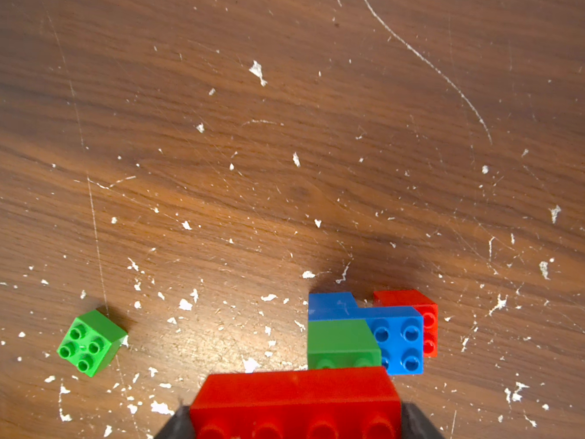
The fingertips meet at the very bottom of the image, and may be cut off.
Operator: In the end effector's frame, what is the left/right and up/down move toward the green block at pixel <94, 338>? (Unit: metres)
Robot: left by 0.144 metres and down by 0.056 metres
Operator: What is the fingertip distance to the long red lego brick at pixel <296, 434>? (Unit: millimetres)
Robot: 13 millimetres
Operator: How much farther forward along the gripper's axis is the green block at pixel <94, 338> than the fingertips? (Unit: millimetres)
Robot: 103 millimetres
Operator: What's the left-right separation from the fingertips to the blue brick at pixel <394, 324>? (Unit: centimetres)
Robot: right by 5.6 centimetres
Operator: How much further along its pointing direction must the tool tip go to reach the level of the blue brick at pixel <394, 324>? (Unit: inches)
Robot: 2.6 inches
